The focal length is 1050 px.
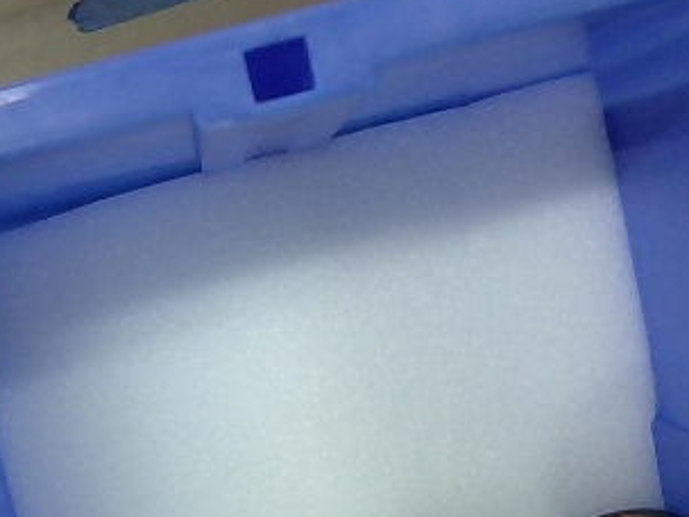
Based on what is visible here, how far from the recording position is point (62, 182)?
216 millimetres

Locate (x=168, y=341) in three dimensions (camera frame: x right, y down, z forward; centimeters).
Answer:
(-4.7, 2.2, 27.7)

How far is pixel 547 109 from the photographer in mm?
285

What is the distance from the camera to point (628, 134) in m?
0.28

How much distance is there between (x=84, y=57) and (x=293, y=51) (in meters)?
0.14

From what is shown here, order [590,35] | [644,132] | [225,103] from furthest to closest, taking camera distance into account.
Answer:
[644,132], [590,35], [225,103]

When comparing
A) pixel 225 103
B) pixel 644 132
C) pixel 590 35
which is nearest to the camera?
pixel 225 103

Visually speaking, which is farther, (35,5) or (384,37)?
(35,5)

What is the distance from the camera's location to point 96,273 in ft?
0.90

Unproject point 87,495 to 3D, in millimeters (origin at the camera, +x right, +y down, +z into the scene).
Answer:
(-70, 64, 276)

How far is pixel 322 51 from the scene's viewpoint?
0.569 feet

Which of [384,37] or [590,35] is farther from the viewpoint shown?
[590,35]

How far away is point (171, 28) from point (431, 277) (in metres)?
0.10

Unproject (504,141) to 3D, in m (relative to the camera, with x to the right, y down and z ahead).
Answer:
(0.041, -0.030, 0.284)

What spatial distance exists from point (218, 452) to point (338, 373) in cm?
3.9

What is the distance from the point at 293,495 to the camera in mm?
282

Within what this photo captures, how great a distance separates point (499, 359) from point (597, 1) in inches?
4.91

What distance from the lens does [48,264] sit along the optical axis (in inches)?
10.75

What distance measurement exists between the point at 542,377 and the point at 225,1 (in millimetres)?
135

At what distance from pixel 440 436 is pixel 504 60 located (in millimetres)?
112

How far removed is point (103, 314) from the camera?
0.28m

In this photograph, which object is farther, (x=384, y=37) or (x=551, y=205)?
(x=551, y=205)

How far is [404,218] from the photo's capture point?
0.28m
